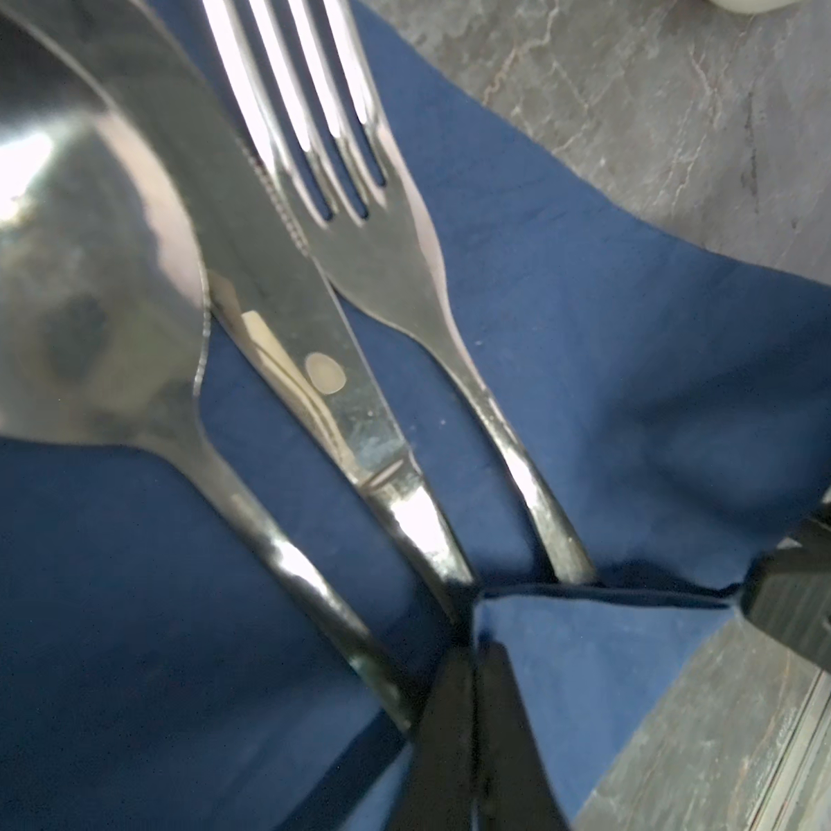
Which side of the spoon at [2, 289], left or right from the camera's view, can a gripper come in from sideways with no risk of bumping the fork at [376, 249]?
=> left
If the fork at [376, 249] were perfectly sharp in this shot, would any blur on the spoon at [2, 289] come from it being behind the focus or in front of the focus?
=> in front of the focus
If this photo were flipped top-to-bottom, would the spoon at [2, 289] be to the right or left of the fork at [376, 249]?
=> left
